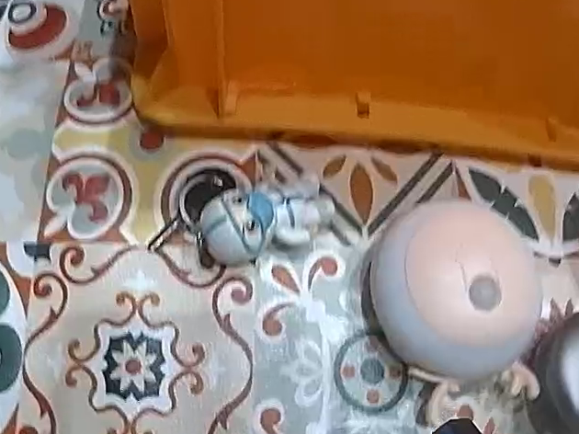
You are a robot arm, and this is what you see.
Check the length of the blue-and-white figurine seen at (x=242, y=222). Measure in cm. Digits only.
5.4
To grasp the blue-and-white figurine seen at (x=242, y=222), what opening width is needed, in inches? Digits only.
0.9
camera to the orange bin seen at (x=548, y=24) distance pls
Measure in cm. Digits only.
16.2
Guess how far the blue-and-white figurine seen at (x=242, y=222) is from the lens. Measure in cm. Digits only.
20.4
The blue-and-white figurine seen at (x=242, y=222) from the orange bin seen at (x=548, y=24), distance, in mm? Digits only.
136
